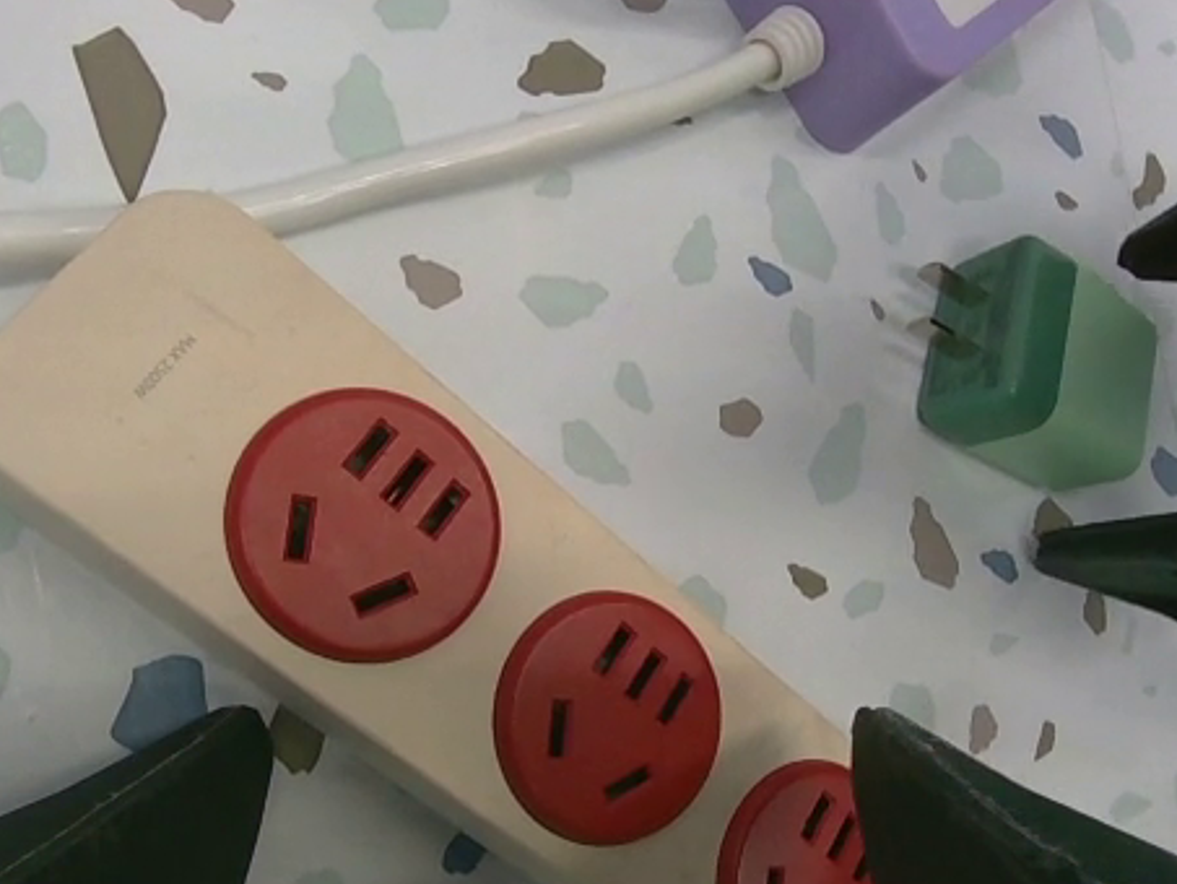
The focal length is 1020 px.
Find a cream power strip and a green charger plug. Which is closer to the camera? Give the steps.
Cream power strip: pixel (188, 412), depth ≈ 12.5 cm
Green charger plug: pixel (1043, 357), depth ≈ 20.5 cm
Depths: 12.5 < 20.5
Answer: cream power strip
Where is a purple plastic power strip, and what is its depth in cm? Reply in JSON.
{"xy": [897, 45], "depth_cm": 19.1}
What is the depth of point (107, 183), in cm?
15.1
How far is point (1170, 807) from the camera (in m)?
0.250
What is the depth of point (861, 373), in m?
0.217
